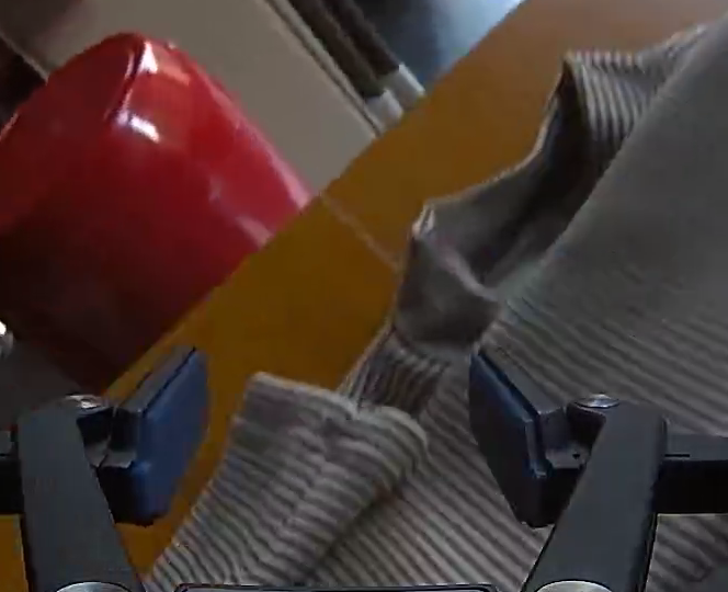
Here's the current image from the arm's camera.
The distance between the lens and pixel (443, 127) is 33.4 cm.
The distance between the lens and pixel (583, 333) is 20.8 cm.
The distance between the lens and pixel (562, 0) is 33.5 cm.
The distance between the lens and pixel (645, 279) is 20.8 cm.
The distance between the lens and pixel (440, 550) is 19.4 cm.
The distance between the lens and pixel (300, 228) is 35.0 cm.
